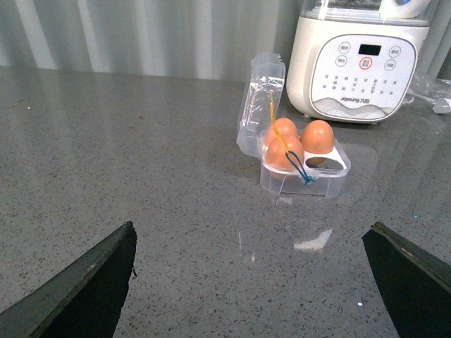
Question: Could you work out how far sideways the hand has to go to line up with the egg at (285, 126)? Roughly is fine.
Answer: Probably 6 cm to the right.

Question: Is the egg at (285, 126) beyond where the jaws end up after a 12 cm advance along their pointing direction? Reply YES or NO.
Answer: YES

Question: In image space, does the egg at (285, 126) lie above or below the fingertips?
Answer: In the picture, the egg at (285, 126) is above the fingertips.

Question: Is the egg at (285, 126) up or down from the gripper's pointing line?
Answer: Move the gripper down.

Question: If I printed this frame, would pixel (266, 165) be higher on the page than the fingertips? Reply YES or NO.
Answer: YES.

